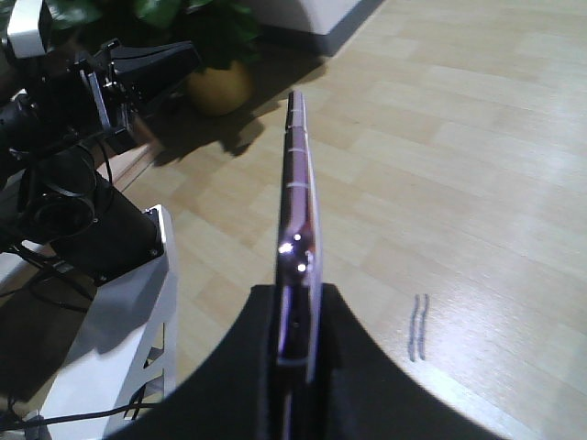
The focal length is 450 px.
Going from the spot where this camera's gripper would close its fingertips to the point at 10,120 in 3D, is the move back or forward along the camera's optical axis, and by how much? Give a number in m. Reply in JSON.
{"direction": "forward", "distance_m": 0.276}

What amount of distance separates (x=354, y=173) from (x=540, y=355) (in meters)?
0.77

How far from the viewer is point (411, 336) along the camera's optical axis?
1.18m

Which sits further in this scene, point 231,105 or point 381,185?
point 231,105

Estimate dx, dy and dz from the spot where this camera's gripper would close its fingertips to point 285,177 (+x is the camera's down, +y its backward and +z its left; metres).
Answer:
(-0.039, -0.009, 0.003)

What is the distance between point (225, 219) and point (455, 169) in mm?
805

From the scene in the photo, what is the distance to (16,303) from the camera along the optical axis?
5.702ft

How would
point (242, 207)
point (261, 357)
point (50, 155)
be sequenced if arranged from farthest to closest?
point (242, 207)
point (50, 155)
point (261, 357)

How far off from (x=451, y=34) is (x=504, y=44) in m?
0.22

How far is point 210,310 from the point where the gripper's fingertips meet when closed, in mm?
1367

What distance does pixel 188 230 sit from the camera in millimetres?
1669

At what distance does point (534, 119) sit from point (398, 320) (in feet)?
2.61

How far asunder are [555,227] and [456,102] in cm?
58.6

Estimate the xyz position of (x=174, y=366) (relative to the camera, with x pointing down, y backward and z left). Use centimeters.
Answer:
(21.7, -62.1, 16.6)

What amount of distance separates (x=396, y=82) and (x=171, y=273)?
1.45 metres

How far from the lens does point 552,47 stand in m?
1.62

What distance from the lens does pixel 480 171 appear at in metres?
1.40

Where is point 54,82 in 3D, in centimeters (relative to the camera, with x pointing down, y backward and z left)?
(-11.0, -39.4, 21.0)

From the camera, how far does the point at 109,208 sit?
0.51 meters

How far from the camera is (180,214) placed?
5.661 feet

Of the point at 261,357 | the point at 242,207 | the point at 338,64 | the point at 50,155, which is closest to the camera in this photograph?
the point at 261,357

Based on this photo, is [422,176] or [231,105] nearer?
[422,176]

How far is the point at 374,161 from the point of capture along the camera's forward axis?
1566mm

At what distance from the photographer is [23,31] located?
0.35 m

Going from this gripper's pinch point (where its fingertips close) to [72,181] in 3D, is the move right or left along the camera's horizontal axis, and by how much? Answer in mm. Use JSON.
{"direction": "left", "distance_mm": 221}

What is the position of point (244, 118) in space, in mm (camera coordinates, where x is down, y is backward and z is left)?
(-386, -1947, 224)

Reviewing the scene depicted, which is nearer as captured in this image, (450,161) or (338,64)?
(450,161)
